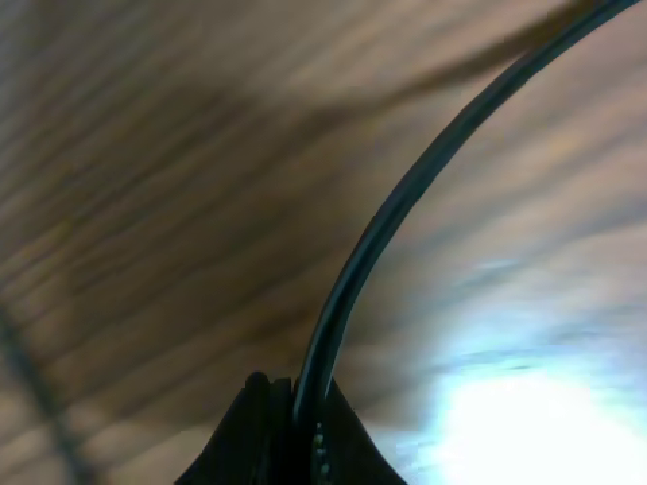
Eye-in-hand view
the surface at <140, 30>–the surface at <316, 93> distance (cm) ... 4.5
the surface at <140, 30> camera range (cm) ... 10.1
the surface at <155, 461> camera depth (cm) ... 11.1
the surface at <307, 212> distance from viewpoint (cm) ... 10.4
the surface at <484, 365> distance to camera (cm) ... 10.6
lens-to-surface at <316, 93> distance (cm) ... 10.1
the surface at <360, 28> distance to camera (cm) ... 10.0
